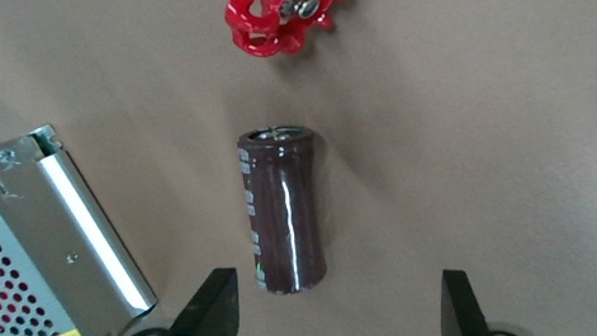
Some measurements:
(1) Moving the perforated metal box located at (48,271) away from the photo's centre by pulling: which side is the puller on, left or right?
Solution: left
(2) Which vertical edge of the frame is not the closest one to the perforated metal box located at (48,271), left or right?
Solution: right
